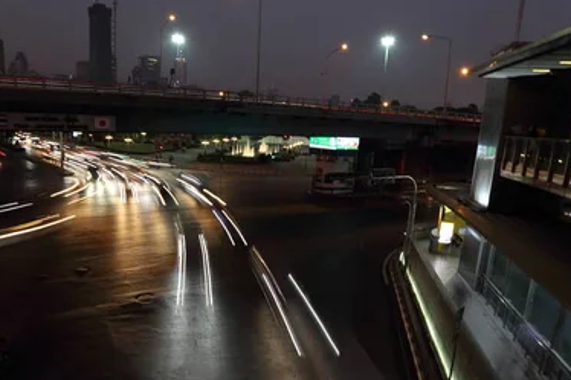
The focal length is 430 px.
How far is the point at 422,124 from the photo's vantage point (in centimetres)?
4719

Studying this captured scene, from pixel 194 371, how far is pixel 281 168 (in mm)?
57509

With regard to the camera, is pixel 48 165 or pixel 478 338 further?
pixel 48 165

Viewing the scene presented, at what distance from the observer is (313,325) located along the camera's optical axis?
14.9m

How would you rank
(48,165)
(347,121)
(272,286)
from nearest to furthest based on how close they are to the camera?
(272,286), (347,121), (48,165)

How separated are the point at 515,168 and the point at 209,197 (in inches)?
1111

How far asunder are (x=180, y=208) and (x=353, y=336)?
74.4ft

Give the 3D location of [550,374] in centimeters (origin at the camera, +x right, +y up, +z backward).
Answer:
(640, -453, -1085)

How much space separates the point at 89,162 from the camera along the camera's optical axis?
215 feet

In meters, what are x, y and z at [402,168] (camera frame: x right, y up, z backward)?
(14.31, 2.46, -56.16)

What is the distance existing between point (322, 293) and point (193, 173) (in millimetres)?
41961

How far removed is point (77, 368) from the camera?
11.2 meters

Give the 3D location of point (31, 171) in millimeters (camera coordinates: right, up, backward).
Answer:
(-32062, 2346, -51561)

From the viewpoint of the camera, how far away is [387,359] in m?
13.2

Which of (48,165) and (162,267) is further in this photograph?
(48,165)

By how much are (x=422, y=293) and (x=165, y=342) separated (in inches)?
413

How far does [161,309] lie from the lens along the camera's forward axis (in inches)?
610

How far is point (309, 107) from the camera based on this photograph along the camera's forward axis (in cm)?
3707

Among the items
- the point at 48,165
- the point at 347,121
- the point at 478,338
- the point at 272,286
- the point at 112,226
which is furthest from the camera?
the point at 48,165

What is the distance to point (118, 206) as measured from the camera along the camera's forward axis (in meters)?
33.4

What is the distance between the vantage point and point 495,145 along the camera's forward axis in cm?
1775

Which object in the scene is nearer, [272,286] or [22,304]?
[22,304]

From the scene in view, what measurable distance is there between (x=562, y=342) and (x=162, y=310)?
12239 mm
